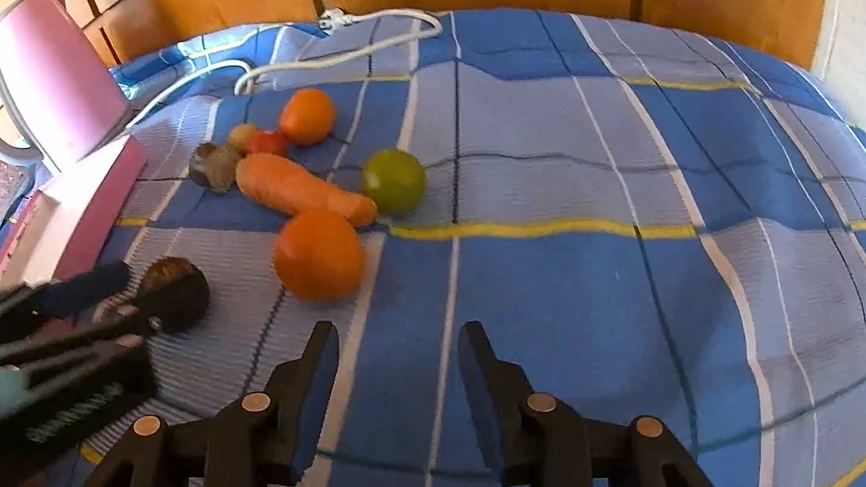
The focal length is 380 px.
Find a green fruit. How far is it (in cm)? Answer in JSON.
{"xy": [393, 178], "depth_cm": 17.8}
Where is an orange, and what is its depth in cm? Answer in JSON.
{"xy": [319, 255], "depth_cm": 14.6}
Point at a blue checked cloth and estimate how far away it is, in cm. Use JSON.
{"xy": [661, 221], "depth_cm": 15.7}
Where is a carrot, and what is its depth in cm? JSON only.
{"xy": [271, 181], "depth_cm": 19.9}
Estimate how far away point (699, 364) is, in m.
0.103
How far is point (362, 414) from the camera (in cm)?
12.6
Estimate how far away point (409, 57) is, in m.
0.289
